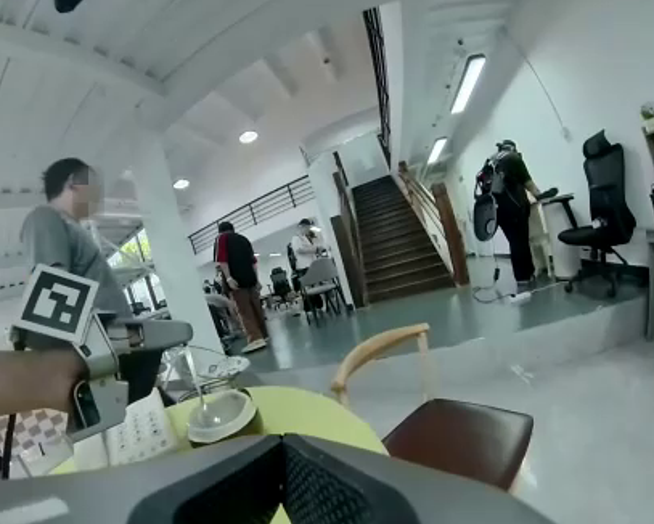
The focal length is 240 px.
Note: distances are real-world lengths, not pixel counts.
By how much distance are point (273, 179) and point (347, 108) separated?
286.2cm

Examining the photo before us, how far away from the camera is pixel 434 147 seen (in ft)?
12.94

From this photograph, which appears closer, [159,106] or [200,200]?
[159,106]

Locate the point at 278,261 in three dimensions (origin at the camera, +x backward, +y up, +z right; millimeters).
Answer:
(-7405, 49, -1465)

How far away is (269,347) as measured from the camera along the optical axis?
2400mm

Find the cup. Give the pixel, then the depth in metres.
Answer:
[217,413], 0.229 metres

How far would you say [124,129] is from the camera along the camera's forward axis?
1699mm

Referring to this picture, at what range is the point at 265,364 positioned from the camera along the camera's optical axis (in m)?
1.91

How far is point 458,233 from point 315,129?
5.59 meters

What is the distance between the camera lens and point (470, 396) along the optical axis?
118.9 cm

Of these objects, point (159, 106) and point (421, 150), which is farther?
point (421, 150)

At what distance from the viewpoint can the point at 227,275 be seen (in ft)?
8.23

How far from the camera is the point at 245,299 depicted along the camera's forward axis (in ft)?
8.27

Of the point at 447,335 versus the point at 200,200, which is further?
the point at 200,200

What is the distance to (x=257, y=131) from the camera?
274.71 inches

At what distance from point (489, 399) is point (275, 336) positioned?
2.35 m

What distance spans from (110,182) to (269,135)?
18.955 feet

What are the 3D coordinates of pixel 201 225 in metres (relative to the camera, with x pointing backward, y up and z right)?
(-7.401, 1.324, -4.042)
